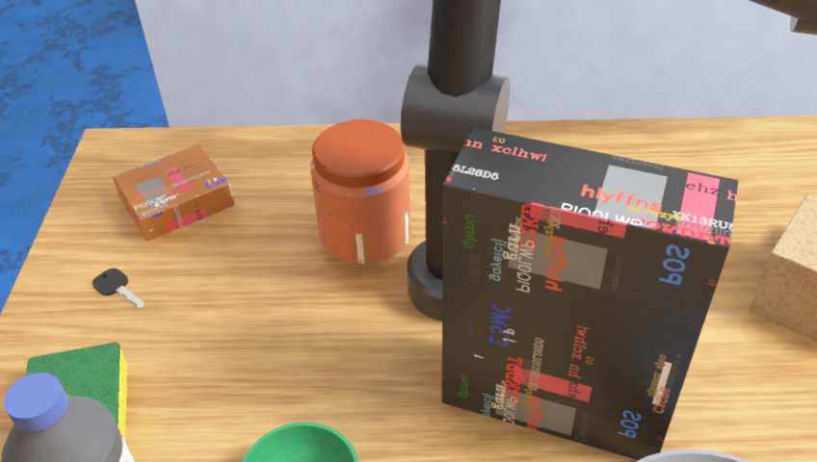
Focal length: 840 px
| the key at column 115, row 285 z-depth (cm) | 72.8 |
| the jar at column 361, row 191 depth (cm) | 68.2 |
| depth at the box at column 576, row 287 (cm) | 50.3 |
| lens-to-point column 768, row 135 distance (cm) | 86.3 |
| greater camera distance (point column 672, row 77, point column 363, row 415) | point column 672, row 77 |
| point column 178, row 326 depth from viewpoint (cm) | 69.7 |
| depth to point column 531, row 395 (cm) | 59.0 |
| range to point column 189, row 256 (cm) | 75.6 |
